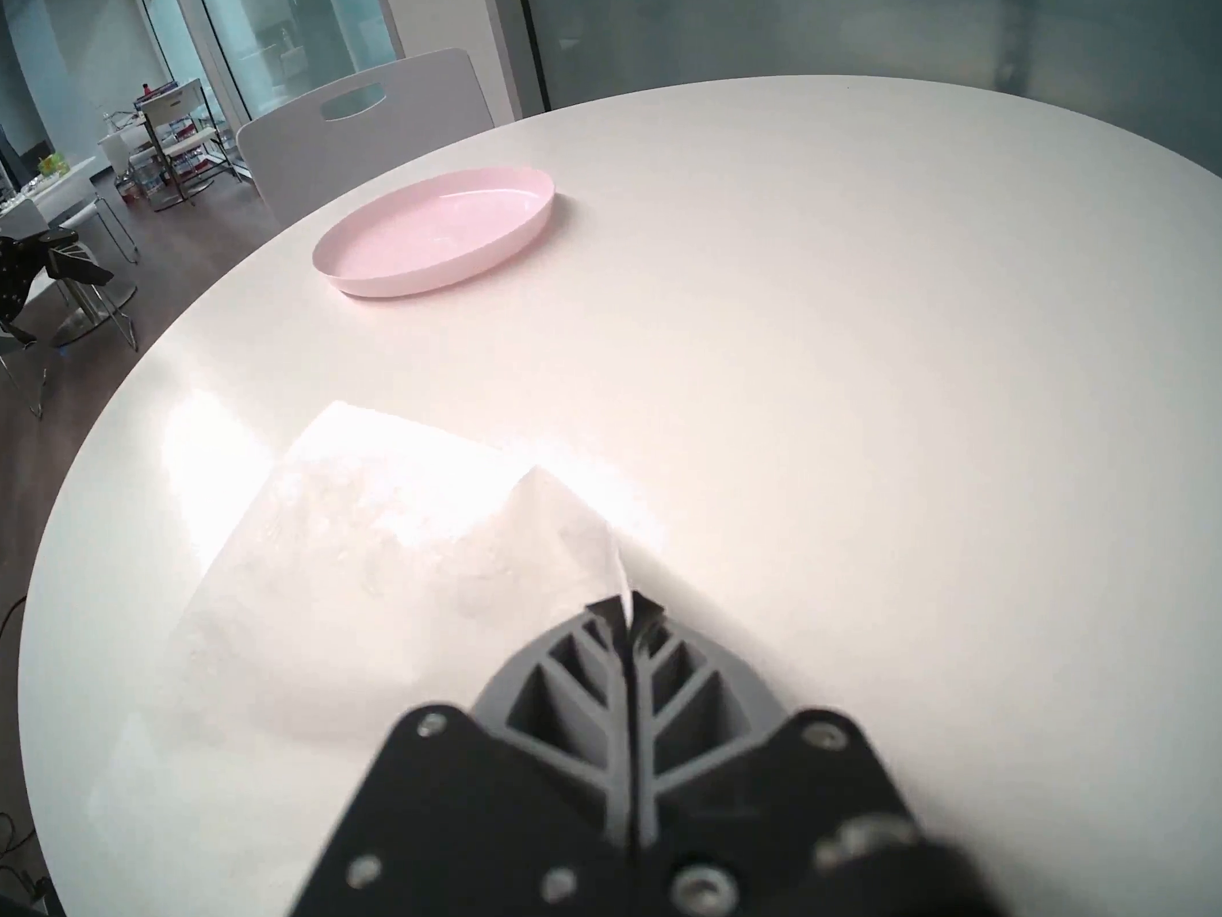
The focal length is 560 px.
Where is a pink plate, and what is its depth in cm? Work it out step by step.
Position in the image: (440, 229)
Endpoints: (318, 270), (554, 194)
Size in pixels = sqrt((554 - 318)**2 + (270 - 194)**2) = 248 px
Physical size ~ 18.3 cm
Distance from the camera = focal length * physical size / size in pixels = 560 * 18.3 / 248 = 41.3 cm
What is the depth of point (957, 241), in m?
0.306
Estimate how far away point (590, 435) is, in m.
0.239
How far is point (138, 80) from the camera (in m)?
3.786
